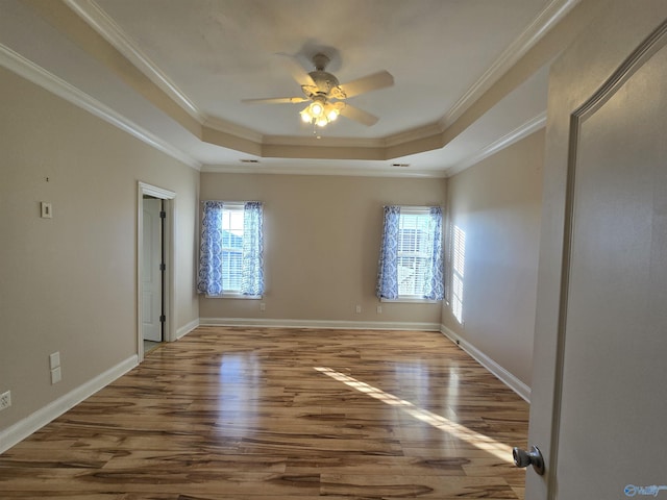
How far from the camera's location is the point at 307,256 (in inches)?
195

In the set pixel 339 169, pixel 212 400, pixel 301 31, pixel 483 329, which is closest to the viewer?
pixel 301 31

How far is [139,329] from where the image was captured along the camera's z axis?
343cm

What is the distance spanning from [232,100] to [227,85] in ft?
1.02

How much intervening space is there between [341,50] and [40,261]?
2.67m

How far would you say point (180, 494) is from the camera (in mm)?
1734

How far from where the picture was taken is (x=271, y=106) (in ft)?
10.4

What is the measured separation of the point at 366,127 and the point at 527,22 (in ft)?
6.52

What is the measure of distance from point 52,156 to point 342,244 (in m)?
3.53

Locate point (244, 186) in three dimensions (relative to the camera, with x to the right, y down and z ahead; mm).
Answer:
(-1424, -1008, 4891)

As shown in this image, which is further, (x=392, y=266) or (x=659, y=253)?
(x=392, y=266)

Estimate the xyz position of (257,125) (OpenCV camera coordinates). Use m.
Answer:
(-0.92, -1.51, 3.71)

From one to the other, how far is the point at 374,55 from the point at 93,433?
344 cm

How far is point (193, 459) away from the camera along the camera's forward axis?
6.53 feet

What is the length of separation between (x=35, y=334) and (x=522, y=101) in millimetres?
3996

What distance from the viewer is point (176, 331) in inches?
169

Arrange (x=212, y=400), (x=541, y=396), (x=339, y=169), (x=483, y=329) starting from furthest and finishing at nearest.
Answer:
1. (x=339, y=169)
2. (x=483, y=329)
3. (x=212, y=400)
4. (x=541, y=396)

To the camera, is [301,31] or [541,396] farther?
[301,31]

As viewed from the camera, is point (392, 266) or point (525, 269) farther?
point (392, 266)

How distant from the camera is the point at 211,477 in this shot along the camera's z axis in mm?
1854

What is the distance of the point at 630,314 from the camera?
0.55 m

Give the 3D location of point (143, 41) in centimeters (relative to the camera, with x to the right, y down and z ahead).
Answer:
(-133, -146, 213)

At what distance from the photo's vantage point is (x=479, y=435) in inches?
90.9
